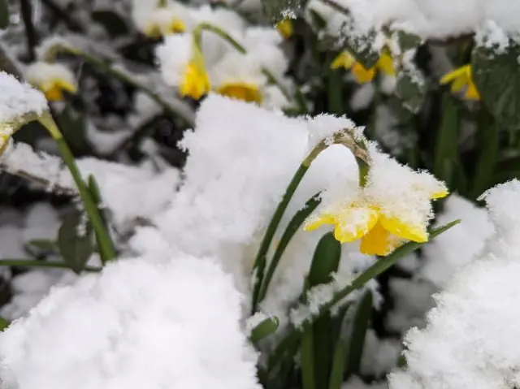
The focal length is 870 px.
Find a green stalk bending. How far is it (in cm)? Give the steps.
Pixel: (82, 189)
Endpoints: (46, 113), (113, 259)
Size in the image = √((113 − 46)² + (259 − 113)²) = 161 px
Actual size ≈ 8.0 cm
Distance from the camera = focal length × actual size ÷ size in the image = 870 × 8.0 ÷ 161 = 43.2 cm
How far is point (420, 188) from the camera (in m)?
0.373
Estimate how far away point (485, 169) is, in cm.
54.4
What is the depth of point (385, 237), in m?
0.377
